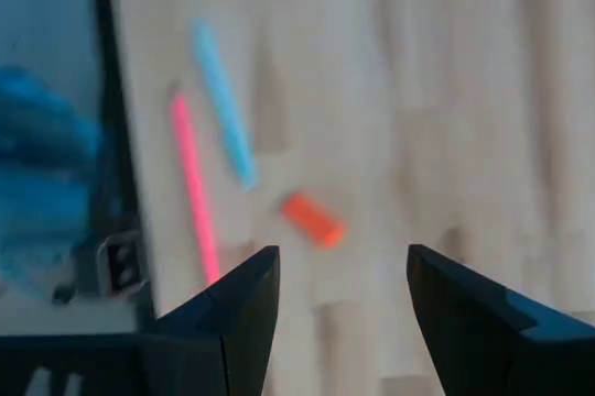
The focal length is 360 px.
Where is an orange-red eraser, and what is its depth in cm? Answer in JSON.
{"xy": [312, 218], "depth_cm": 28.2}
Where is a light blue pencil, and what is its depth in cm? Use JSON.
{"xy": [222, 99], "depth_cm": 29.1}
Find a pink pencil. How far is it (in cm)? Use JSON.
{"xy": [192, 188], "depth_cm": 29.5}
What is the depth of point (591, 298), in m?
0.262
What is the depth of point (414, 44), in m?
0.271
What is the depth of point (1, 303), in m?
0.330
